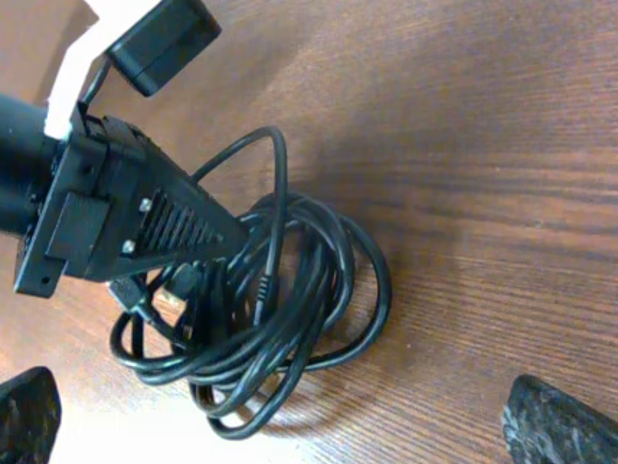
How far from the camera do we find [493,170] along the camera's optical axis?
185mm

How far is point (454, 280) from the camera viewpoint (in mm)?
180

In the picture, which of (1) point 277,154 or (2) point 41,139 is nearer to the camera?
(2) point 41,139

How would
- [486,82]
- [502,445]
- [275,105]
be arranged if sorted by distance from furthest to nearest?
[275,105] > [486,82] > [502,445]

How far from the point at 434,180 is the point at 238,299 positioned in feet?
0.350

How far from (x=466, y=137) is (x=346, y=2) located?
14.1 centimetres

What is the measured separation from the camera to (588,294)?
0.491 ft

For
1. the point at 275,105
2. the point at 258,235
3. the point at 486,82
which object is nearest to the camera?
the point at 486,82

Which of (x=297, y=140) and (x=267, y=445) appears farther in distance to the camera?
(x=297, y=140)

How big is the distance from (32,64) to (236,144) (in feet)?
2.321

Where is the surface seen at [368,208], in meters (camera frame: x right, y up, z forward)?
(0.027, 0.011, 0.220)

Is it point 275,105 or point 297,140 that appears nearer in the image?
point 297,140

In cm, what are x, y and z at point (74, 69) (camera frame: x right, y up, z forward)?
(-8.8, 6.1, 17.0)

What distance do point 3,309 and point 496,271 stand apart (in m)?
0.571

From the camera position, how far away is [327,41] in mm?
285

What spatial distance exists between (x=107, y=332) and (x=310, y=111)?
0.225m

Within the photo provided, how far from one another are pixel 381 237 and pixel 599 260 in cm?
8.4

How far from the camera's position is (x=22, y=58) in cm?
78.3

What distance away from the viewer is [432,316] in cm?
18.1

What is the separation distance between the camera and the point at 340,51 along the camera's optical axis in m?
0.273

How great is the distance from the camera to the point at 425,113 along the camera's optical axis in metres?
0.217

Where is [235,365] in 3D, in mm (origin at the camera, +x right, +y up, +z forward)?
(-30, -54, 190)

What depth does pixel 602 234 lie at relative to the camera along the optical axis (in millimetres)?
153
